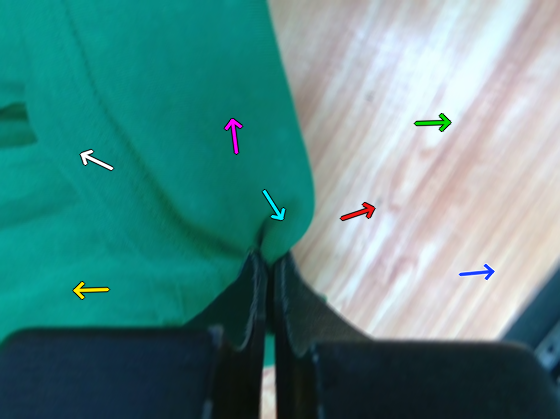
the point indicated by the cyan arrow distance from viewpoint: 146 mm
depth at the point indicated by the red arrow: 154 mm
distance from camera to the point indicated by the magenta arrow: 140 mm
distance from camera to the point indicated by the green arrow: 143 mm
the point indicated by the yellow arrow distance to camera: 164 mm
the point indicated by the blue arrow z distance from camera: 161 mm
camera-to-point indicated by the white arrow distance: 142 mm
